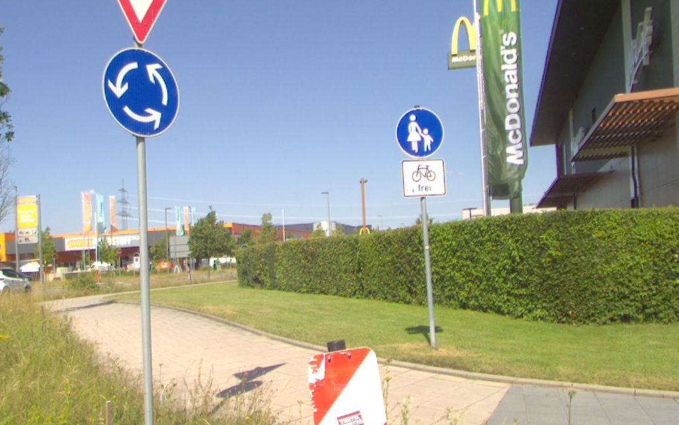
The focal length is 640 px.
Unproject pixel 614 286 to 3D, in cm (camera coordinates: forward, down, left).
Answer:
(1009, 107, -399)

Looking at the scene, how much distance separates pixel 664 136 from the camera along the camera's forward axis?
17.9 m

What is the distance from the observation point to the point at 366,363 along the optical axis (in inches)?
300

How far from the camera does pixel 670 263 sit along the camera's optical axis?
32.3ft

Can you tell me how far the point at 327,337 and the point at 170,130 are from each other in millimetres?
5482

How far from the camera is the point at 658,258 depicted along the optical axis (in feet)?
32.5

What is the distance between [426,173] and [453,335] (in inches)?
106

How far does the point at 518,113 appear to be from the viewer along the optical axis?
23.0 meters

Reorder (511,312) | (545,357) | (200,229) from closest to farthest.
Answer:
(545,357) < (511,312) < (200,229)

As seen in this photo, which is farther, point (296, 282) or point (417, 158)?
point (296, 282)

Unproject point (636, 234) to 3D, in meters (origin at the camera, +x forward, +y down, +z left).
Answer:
(9.92, 0.32, -4.19)

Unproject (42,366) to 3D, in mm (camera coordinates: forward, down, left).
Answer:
(7110, 1751, 3518)

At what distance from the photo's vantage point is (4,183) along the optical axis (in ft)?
44.3

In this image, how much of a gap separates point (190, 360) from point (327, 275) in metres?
9.80

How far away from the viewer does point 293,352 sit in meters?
8.44

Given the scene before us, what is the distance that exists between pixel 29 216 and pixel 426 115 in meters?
48.7

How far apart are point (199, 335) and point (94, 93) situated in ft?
22.4

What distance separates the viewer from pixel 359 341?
350 inches

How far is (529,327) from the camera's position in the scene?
10318 mm

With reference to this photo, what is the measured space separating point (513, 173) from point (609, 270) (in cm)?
1308

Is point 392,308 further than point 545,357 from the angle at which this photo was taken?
Yes

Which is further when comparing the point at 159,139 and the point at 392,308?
the point at 392,308

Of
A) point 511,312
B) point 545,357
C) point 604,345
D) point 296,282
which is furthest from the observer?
point 296,282
